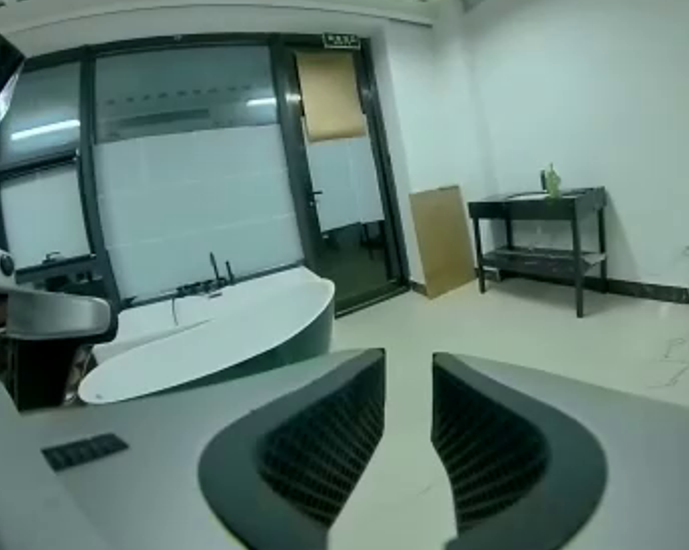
(1) Depth estimate for the spot at [409, 205], please. In meters, please.
Solution: 2.54 m
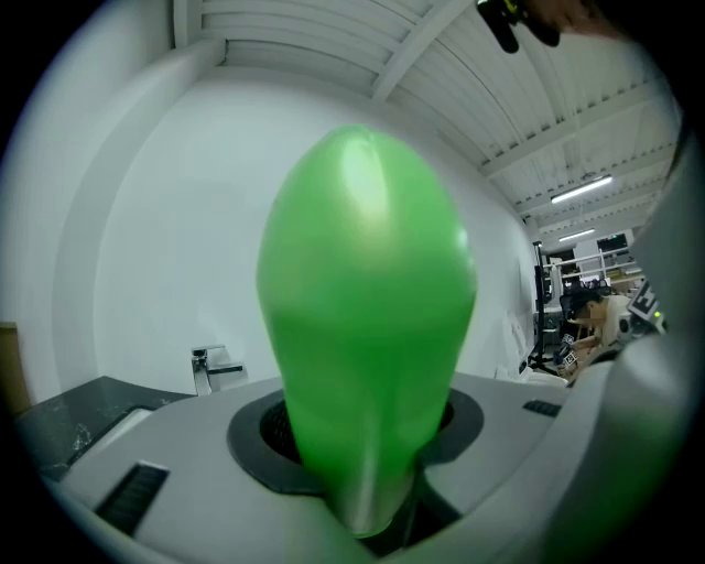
(2) Depth estimate for the spot at [485, 256], please. In meters, please.
Solution: 1.17 m
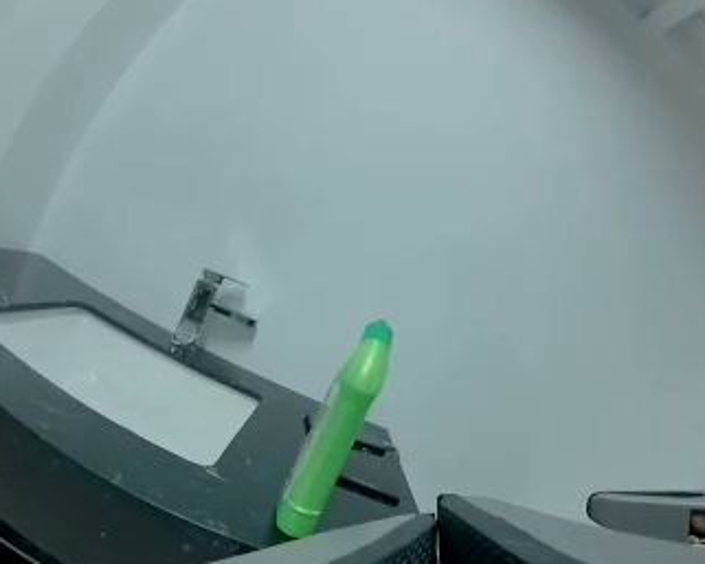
(3) Depth estimate for the spot at [185, 350], please. In meters, please.
Solution: 0.68 m
